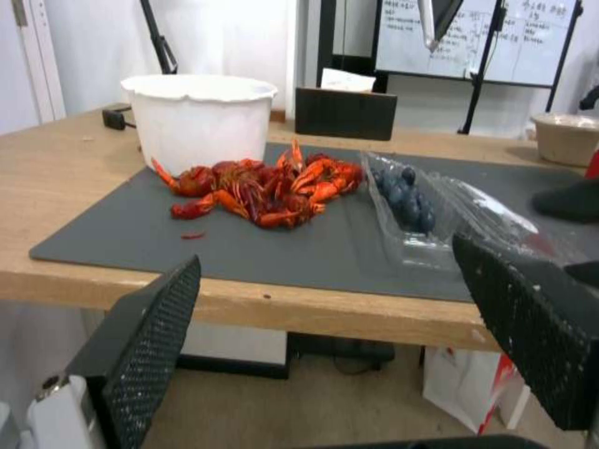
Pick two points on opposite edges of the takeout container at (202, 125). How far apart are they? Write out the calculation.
Actual span ≈ 18.3 cm
Endpoints: (136, 125), (267, 125)
Span in the image = 267 − 136 = 131 px
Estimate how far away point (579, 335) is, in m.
0.065
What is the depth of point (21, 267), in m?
0.262
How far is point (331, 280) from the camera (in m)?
0.273
